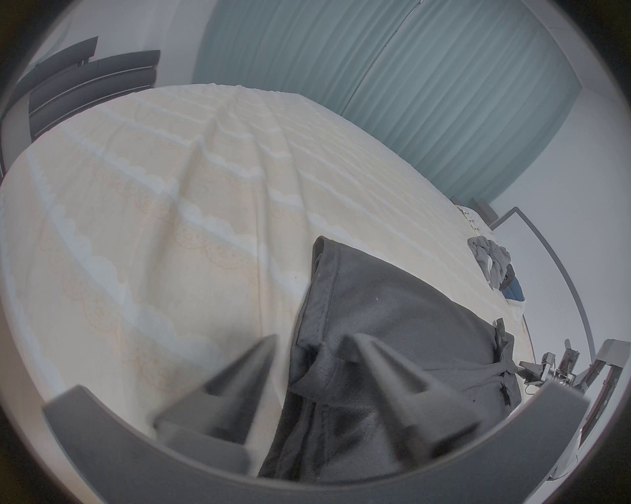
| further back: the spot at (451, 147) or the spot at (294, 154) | spot at (451, 147) |
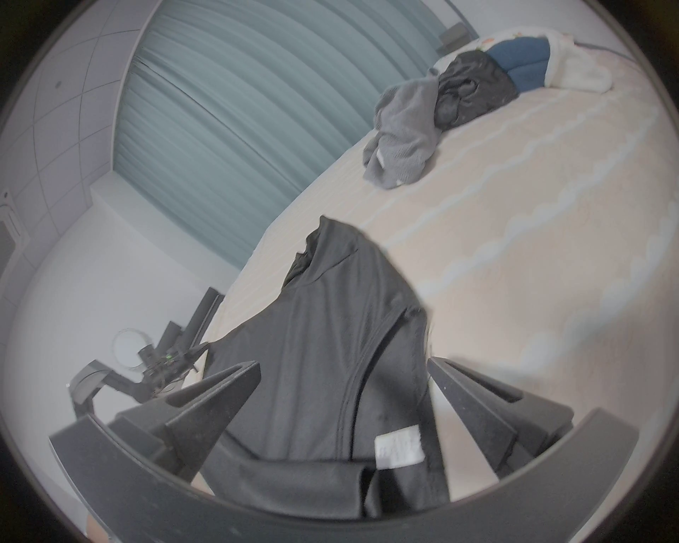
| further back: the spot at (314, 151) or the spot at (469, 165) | spot at (314, 151) |
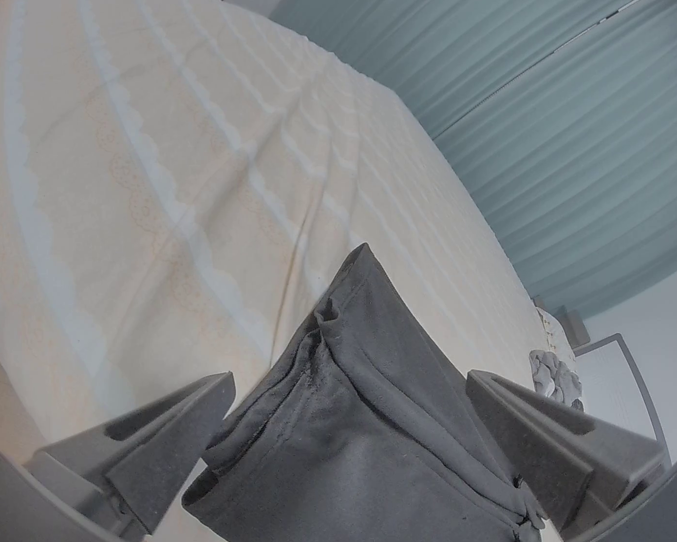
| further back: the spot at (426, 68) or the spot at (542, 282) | spot at (542, 282) |
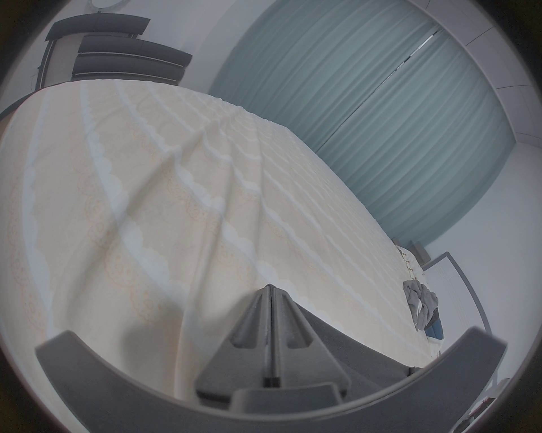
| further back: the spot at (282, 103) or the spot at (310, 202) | spot at (282, 103) |
